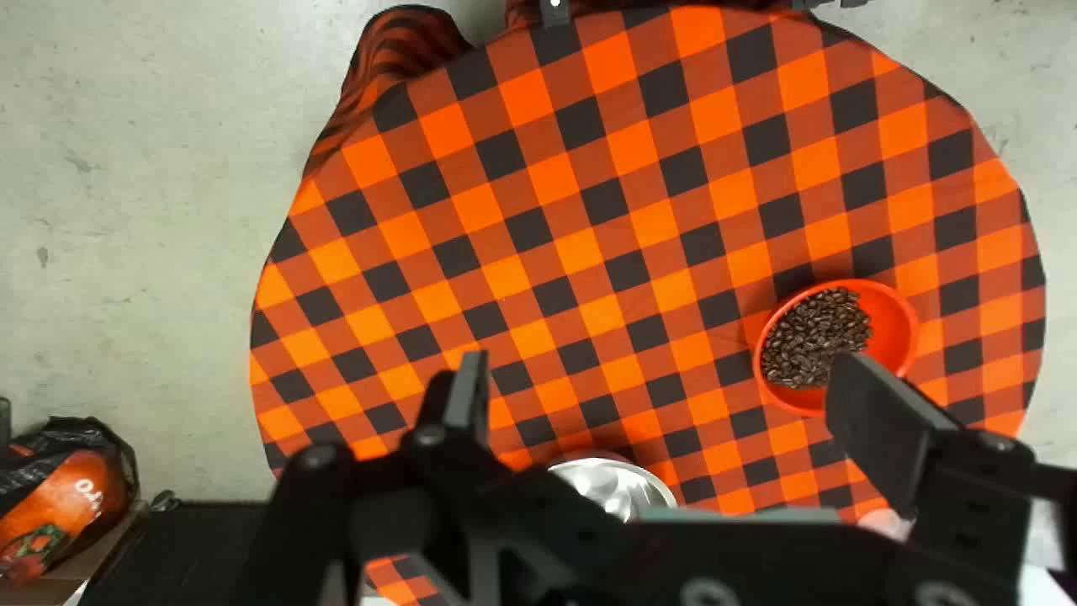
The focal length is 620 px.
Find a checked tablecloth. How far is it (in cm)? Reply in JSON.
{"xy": [588, 252], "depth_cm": 65.2}
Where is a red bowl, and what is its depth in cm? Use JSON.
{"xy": [893, 327], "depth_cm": 66.2}
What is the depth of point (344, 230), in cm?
64.3
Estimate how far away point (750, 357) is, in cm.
70.8
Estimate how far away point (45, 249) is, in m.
1.423
